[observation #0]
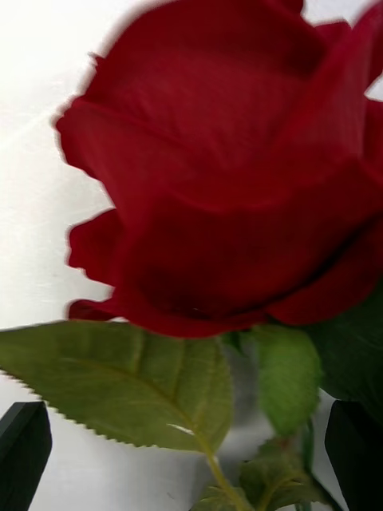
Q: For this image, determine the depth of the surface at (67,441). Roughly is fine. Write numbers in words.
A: one hundred thirty-five millimetres
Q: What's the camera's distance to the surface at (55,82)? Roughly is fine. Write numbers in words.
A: one hundred twenty-one millimetres
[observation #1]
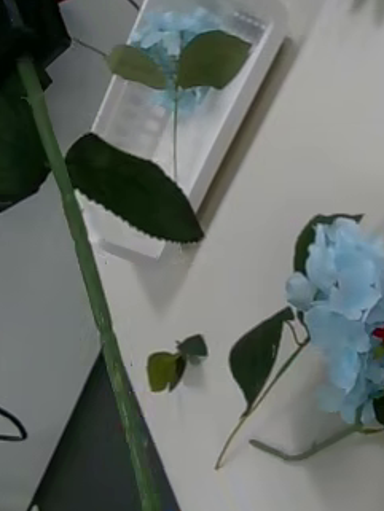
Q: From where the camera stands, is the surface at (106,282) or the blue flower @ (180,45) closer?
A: the blue flower @ (180,45)
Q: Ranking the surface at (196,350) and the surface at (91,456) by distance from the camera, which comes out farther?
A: the surface at (91,456)
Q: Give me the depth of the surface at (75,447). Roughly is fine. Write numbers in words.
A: three thousand eighty-six millimetres
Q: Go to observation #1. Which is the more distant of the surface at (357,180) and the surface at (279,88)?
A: the surface at (279,88)
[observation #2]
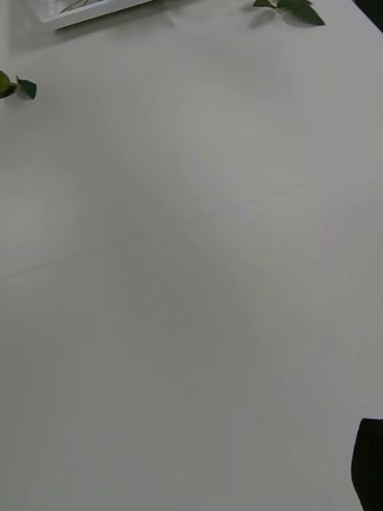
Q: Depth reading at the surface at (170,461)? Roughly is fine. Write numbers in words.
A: four hundred eight millimetres
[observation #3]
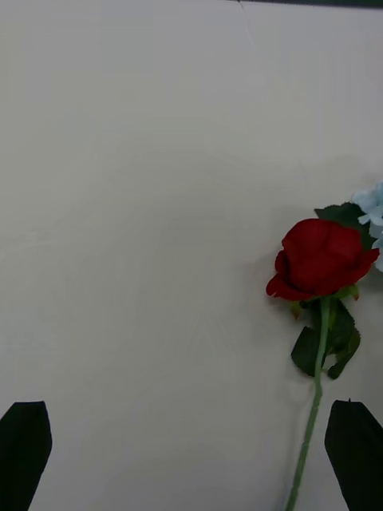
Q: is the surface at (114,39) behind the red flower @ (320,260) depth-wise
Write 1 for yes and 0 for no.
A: 1
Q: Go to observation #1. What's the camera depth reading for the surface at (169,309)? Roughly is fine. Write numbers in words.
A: eight hundred fifty-seven millimetres
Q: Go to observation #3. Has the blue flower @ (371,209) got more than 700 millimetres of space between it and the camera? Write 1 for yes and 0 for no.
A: 0
